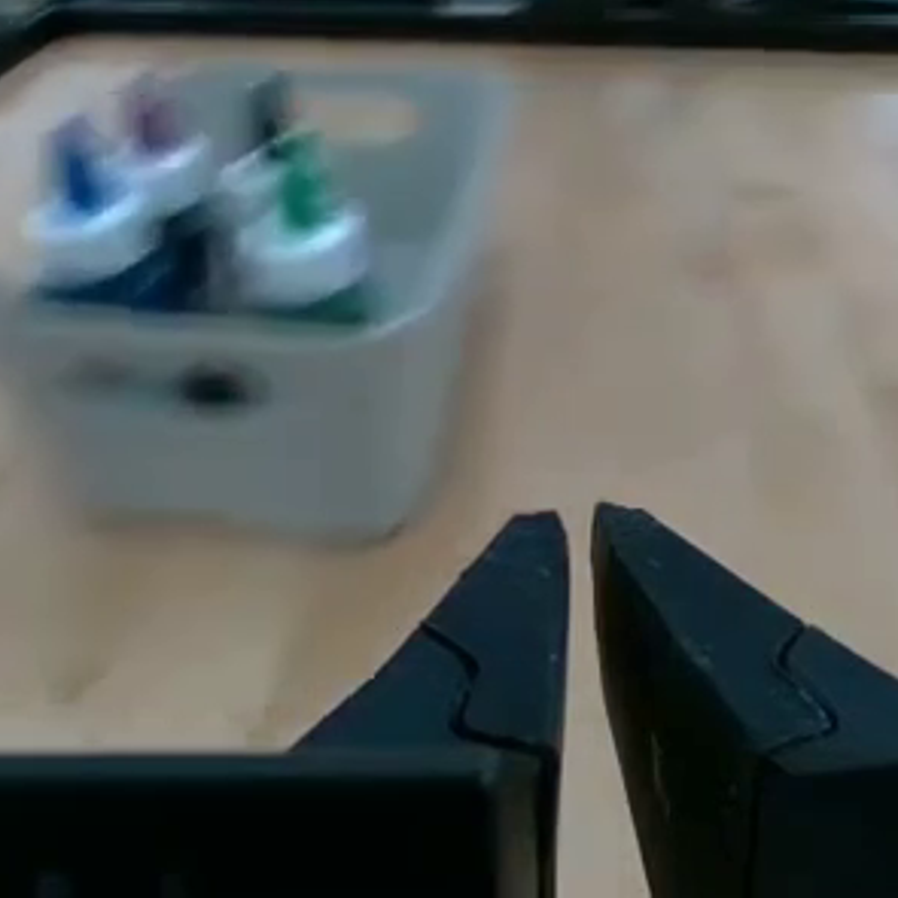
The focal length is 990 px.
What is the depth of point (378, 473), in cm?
28.0
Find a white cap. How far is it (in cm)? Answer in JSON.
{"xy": [89, 245], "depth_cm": 25.6}
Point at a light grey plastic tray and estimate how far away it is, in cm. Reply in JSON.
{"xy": [266, 424], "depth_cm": 26.5}
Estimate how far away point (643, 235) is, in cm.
45.6
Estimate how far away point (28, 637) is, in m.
0.271
